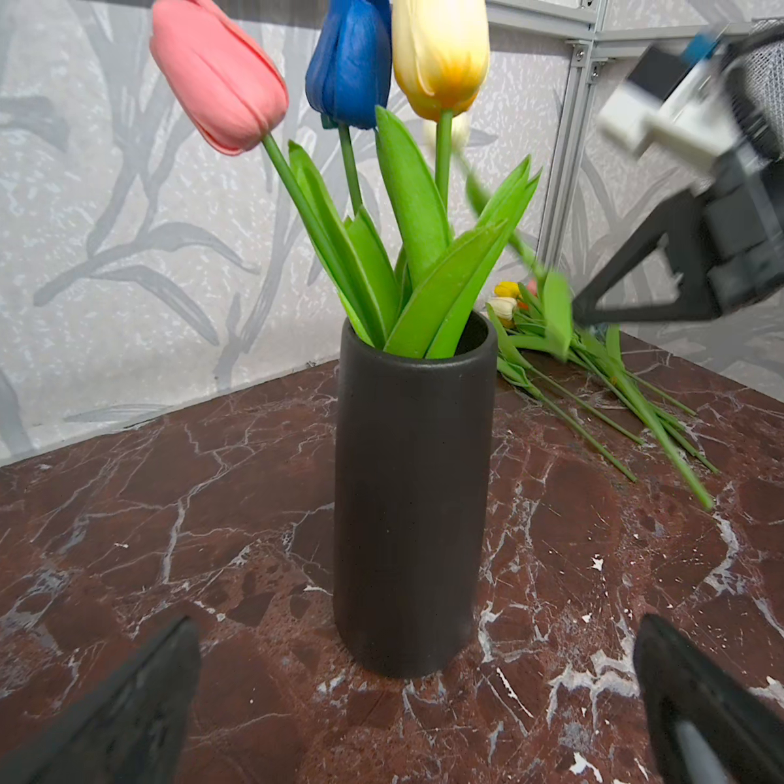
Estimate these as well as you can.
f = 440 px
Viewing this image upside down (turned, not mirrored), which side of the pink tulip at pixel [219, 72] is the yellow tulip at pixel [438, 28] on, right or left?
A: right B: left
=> B
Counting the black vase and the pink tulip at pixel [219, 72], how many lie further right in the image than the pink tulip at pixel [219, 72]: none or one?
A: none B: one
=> B
